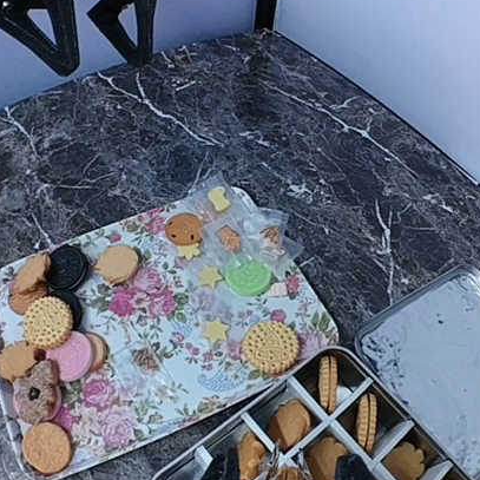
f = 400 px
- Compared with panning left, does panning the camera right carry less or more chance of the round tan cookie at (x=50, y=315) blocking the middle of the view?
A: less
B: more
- A
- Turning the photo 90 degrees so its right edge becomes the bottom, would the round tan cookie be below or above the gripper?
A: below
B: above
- B
